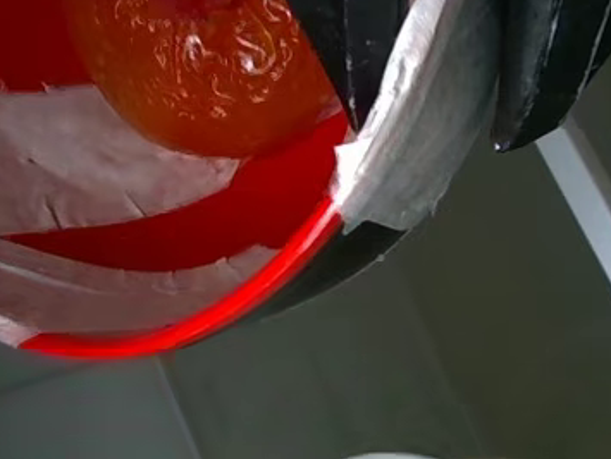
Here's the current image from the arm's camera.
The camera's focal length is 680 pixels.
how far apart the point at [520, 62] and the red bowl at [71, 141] 11 centimeters
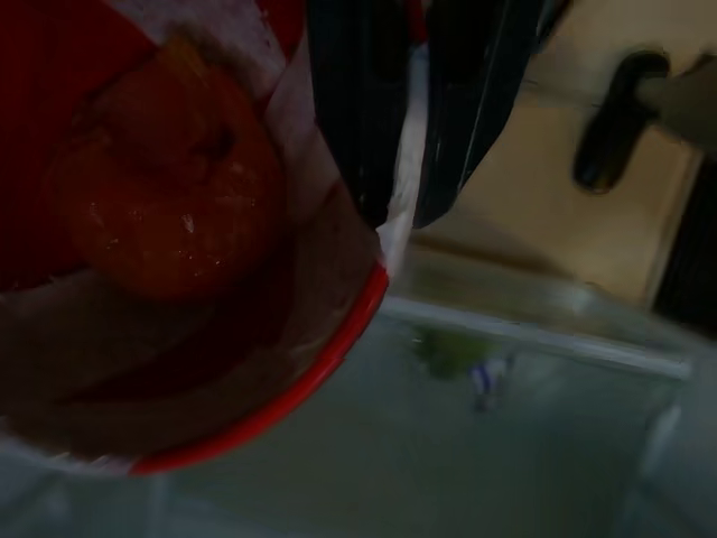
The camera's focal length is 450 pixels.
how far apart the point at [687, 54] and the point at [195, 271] 74 centimeters
